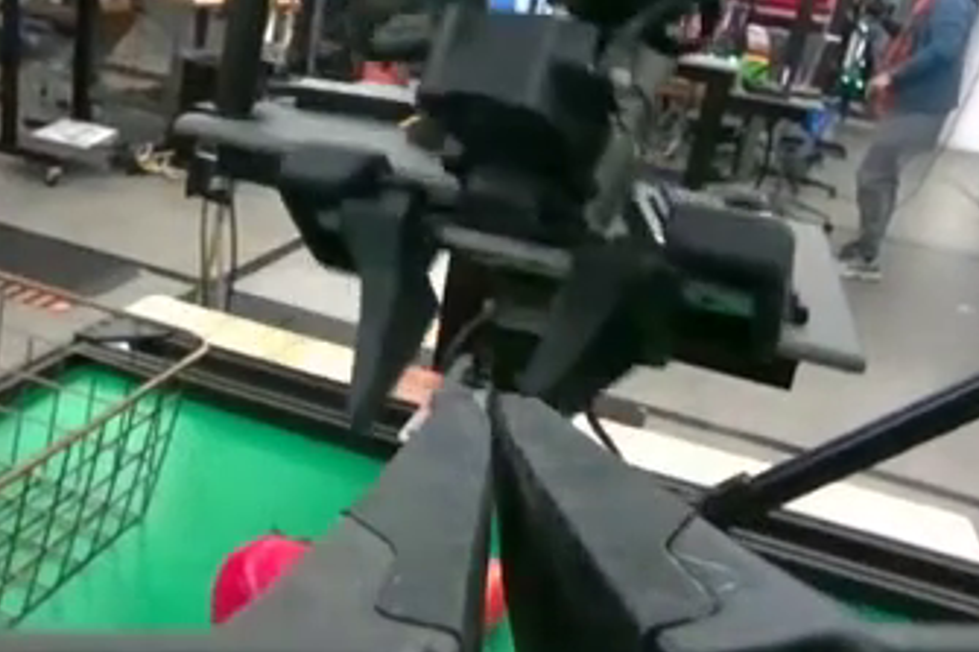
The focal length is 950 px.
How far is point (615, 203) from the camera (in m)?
0.341
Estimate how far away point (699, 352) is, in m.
0.326
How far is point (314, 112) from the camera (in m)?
1.233
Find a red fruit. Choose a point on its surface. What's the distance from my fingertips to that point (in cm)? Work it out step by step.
Where the fingertips would meet: at (493, 435), depth ≈ 11.0 cm
Red fruit: at (238, 571), depth ≈ 47.6 cm
Forward = object depth - fingertip depth = 47.6 - 11.0 = 36.6 cm
Right of the fingertips ≈ -9.5 cm
Down from the fingertips ≈ 13.3 cm
Straight-line distance = √(forward² + right² + down²) = √(36.6² + (-9.5)² + 13.3²) = 40.1 cm
